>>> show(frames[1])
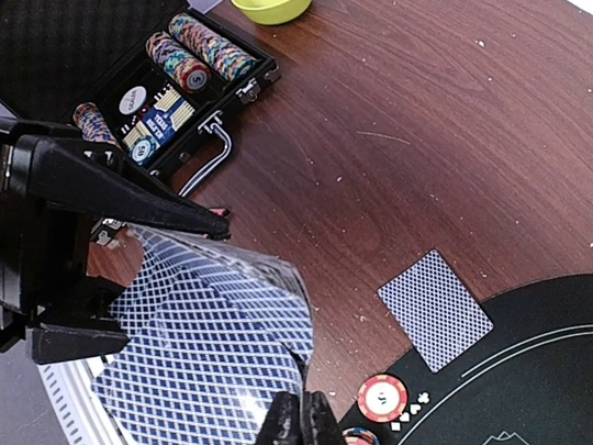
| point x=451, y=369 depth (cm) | 27 |
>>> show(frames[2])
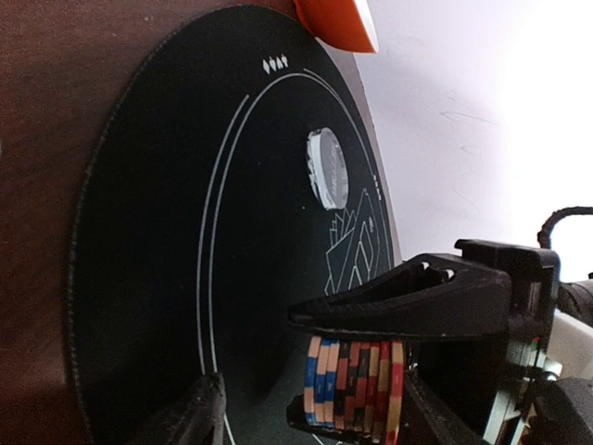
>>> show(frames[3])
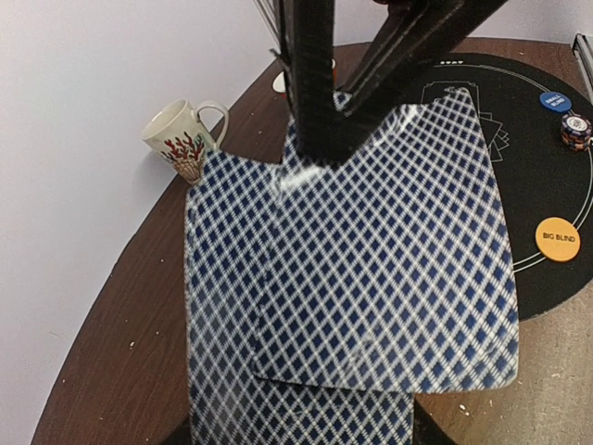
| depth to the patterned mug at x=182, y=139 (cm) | 42 |
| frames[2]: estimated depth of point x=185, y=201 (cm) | 10 |
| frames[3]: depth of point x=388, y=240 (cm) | 7 |
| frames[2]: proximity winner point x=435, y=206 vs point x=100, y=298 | point x=100, y=298 |
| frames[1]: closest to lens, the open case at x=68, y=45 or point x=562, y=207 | point x=562, y=207 |
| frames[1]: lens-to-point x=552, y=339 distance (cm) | 25 |
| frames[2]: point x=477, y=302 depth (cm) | 9 |
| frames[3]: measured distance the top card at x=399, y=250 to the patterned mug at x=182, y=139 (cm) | 43 |
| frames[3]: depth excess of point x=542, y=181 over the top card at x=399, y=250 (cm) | 20 |
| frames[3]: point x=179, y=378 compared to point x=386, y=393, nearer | point x=386, y=393 |
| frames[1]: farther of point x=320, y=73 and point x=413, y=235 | point x=320, y=73 |
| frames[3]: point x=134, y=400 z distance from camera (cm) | 32 |
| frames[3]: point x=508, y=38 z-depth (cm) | 44 |
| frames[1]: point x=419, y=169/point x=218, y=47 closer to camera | point x=419, y=169 |
